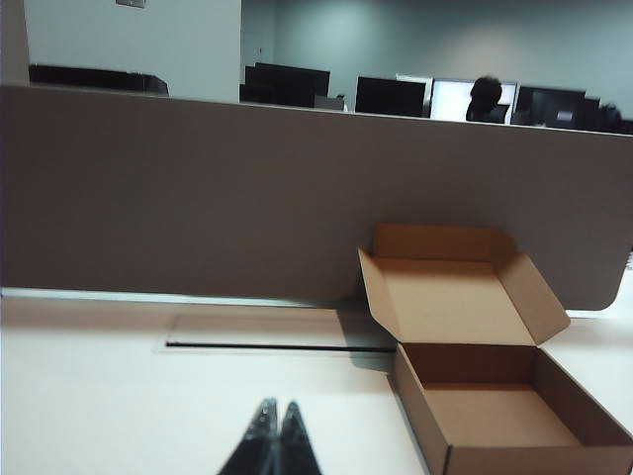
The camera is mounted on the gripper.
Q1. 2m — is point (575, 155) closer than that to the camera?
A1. yes

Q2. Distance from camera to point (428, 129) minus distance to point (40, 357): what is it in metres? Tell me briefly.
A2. It's 0.102m farther away.

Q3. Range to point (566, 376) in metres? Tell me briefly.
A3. It's roughly 0.573m from the lens.

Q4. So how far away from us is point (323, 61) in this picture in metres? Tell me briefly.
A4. It's 5.506m away.

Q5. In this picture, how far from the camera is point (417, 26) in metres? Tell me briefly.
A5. I'd estimate 5.286m.

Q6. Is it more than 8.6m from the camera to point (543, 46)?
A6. no

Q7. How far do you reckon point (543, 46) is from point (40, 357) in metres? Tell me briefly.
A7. 5.780m

